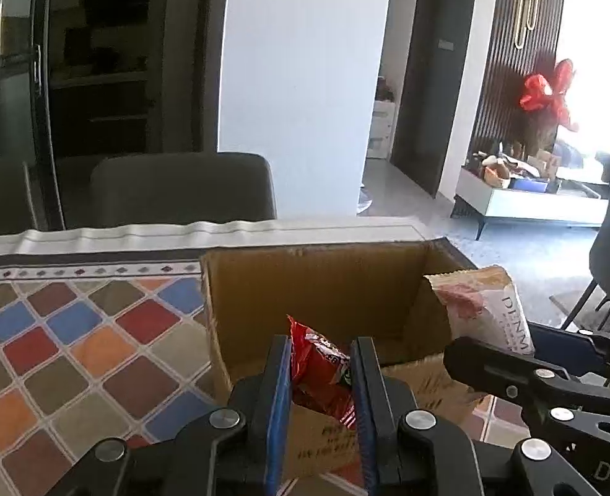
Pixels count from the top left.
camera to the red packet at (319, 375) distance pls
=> about 0.120 m
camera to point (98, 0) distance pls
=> about 2.424 m
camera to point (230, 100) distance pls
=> about 1.290 m
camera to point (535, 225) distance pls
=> about 2.675 m
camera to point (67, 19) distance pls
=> about 2.430 m
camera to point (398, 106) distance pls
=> about 3.450 m
